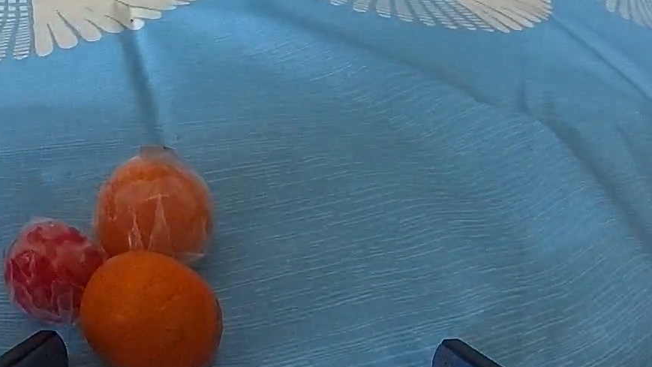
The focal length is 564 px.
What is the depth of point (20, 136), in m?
0.218
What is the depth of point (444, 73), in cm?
27.6
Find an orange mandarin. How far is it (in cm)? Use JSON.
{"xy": [151, 318], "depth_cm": 12.8}
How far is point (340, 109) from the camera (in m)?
0.243
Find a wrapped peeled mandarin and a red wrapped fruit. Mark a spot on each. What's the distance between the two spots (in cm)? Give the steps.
Wrapped peeled mandarin: pixel (155, 217), depth ~ 15.5 cm
Red wrapped fruit: pixel (52, 271), depth ~ 14.7 cm
Difference across the image ~ 3.2 cm
Depth difference = 15.5 - 14.7 = 0.8 cm
Straight-line distance = sqrt(difference across the image**2 + depth difference**2) = sqrt(3.2**2 + 0.8**2) = 3.3 cm
